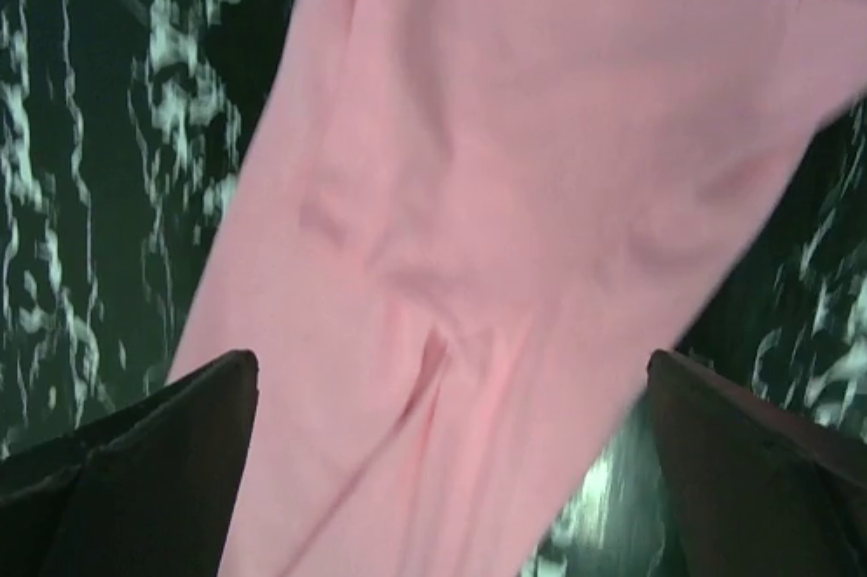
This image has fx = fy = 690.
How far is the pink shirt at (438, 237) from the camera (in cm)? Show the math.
True size ≈ 22.8 cm
Opposite edges: (265, 108), (640, 389)
Size in pixels = sqrt((640 - 265)^2 + (389 - 108)^2) = 469 px
Distance = focal length * true size / size in pixels = 690 * 22.8 / 469 = 33.5 cm
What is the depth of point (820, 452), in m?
0.09
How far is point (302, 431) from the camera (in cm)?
36.3
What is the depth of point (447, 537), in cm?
36.0
